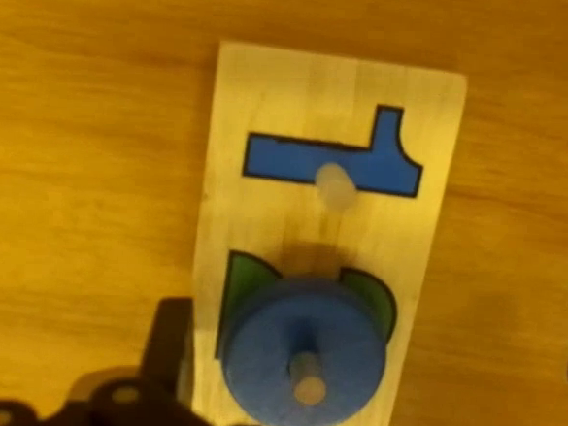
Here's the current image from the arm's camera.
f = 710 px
The distance between the lens and the spot at pixel (353, 58) is 158 mm.
The distance between the lens and the green marking at (372, 294) is 174 mm.
From the lens, the peg at (307, 390) is about 160 mm away.
